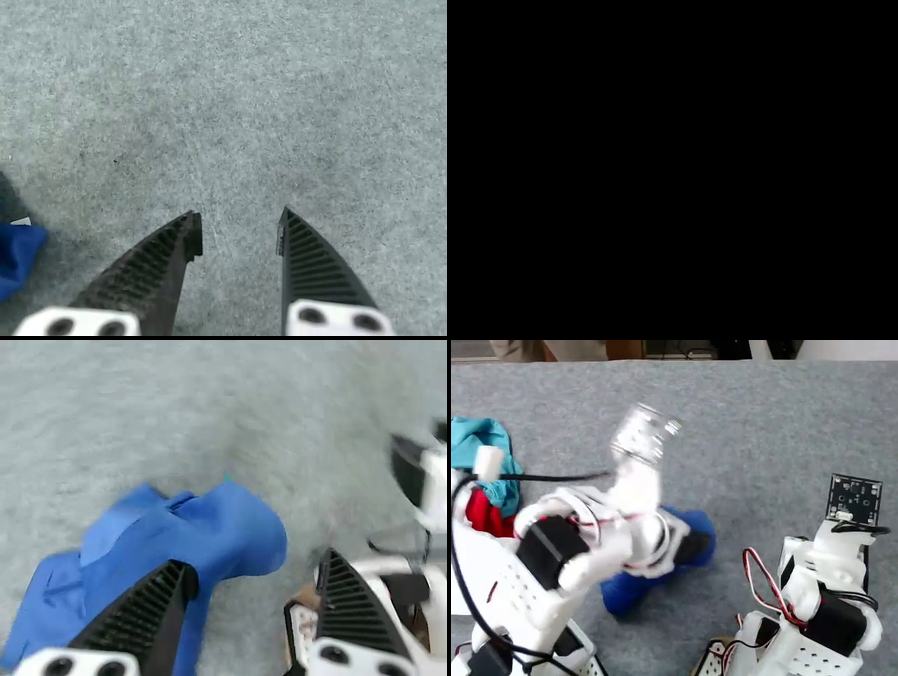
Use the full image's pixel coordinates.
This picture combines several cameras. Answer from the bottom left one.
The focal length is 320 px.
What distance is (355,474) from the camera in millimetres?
385

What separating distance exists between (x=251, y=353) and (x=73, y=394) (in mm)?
227

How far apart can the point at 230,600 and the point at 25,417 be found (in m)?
0.306

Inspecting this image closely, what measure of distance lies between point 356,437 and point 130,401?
0.922 feet

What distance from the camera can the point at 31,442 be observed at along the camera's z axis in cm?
35.5

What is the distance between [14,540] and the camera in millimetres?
328

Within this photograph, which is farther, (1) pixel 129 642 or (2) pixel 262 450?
(2) pixel 262 450

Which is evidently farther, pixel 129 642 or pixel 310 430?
pixel 310 430

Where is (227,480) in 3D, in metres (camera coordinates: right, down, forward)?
(0.015, -0.027, 0.367)

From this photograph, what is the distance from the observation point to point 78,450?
0.358 m

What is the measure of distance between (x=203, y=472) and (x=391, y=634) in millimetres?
300

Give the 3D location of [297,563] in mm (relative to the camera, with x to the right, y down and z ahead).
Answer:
(90, 65, 349)

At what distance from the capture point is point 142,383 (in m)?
0.387

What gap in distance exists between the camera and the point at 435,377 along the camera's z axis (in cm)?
43.8

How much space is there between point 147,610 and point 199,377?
0.359 metres

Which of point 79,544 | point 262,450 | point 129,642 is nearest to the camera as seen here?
point 129,642

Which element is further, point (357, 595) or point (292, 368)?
point (292, 368)

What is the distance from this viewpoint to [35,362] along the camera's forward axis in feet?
1.244

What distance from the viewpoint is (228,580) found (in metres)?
0.338

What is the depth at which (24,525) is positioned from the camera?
333 mm

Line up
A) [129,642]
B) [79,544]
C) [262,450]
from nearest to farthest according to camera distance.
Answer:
[129,642] < [79,544] < [262,450]

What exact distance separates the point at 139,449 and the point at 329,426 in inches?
9.34

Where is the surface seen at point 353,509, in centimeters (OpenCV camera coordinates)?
(16.1, 0.6, 37.2)
